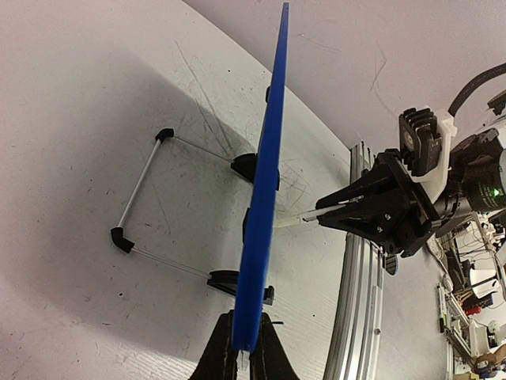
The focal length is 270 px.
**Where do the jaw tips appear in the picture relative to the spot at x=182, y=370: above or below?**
above

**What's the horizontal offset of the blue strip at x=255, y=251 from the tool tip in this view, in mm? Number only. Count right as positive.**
+2

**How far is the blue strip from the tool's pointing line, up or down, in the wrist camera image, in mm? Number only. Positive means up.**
+48

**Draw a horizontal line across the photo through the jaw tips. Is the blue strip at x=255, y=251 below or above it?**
above

